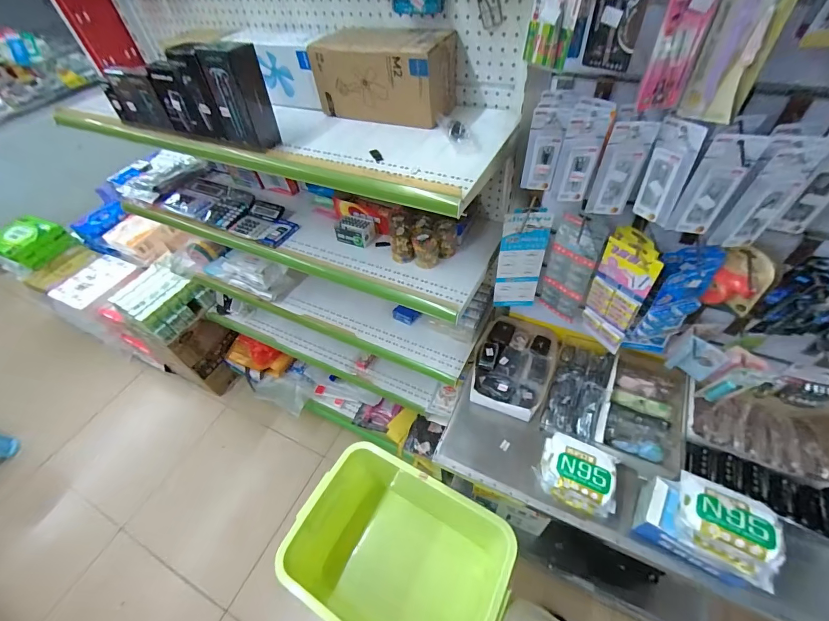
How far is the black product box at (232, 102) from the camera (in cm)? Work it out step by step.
Opposite edges: (221, 40), (258, 150)
True size ~ 22.7 cm
Size in the image = sqrt((258 - 221)**2 + (150 - 40)**2) = 116 px
Focal length ~ 370 px
Distance from the camera = focal length * true size / size in the image = 370 * 22.7 / 116 = 72.4 cm
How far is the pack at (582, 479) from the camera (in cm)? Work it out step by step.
Opposite edges: (539, 460), (615, 490)
True size ~ 17.7 cm
Size in the image = sqrt((615 - 539)**2 + (490 - 460)**2) = 82 px
Distance from the camera = focal length * true size / size in the image = 370 * 17.7 / 82 = 79.9 cm
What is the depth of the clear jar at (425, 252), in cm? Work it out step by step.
Opposite edges: (425, 231), (425, 269)
True size ~ 9.1 cm
Size in the image = 269 - 231 = 38 px
Distance from the camera = focal length * true size / size in the image = 370 * 9.1 / 38 = 88.6 cm
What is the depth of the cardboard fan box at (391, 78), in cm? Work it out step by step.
Opposite edges: (312, 74), (456, 77)
True size ~ 31.1 cm
Size in the image = sqrt((456 - 312)**2 + (77 - 74)**2) = 144 px
Distance from the camera = focal length * true size / size in the image = 370 * 31.1 / 144 = 79.9 cm
